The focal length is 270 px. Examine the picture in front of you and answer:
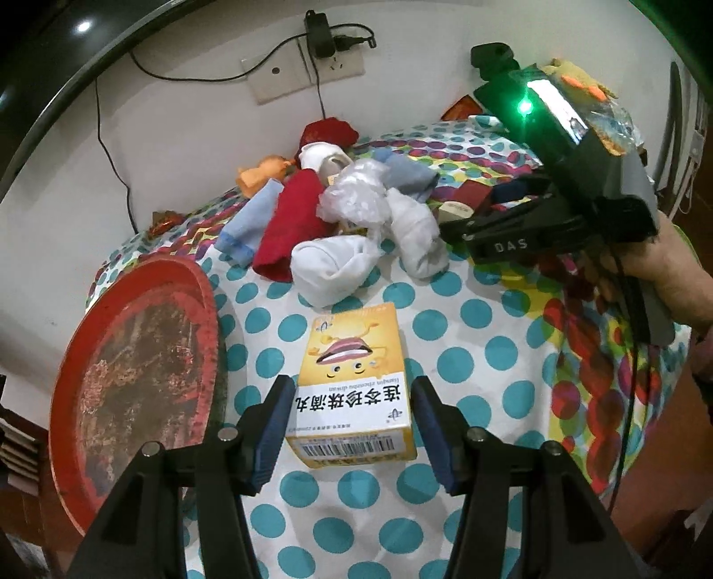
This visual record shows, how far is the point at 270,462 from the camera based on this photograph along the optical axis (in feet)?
0.258

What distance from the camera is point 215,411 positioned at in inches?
6.03

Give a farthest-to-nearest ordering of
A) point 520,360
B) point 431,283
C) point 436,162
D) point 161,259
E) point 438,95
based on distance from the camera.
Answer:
point 438,95 > point 436,162 > point 161,259 > point 431,283 > point 520,360

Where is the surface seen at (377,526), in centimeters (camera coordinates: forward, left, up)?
(11.7, -1.4, -12.3)

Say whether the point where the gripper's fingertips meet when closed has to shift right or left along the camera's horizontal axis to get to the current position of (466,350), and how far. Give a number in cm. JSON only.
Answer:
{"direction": "right", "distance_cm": 7.5}

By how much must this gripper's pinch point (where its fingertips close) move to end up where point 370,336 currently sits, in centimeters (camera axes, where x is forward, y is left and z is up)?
(0.3, -0.9, 2.1)

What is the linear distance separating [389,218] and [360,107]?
298 millimetres

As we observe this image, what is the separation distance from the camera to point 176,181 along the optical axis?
1.125 feet

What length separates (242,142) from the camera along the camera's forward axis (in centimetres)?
34.0

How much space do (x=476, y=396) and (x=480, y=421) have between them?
0.016 m

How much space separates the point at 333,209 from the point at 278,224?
0.182ft

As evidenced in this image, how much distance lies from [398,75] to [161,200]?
44.2 centimetres

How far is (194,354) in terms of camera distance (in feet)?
0.698

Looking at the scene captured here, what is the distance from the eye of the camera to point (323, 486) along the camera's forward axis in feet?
0.449

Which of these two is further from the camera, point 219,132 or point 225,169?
point 225,169

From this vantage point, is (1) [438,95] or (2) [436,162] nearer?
(2) [436,162]

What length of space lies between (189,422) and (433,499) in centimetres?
18.3

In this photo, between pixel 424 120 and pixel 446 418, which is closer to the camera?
pixel 446 418

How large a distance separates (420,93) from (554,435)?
19.51 inches

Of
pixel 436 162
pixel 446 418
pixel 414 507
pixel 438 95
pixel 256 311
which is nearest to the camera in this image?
pixel 446 418

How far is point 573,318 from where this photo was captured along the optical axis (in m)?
0.156

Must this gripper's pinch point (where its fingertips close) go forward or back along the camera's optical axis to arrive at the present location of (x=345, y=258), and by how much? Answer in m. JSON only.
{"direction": "forward", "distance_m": 0.053}

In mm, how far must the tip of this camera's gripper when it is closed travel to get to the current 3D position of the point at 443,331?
82

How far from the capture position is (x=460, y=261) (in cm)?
21.0

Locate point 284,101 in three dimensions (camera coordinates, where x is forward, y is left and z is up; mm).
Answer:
(312, 101, 304)

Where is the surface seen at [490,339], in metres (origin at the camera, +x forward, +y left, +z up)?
(0.167, -0.093, -0.021)

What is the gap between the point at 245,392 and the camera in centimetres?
18.3
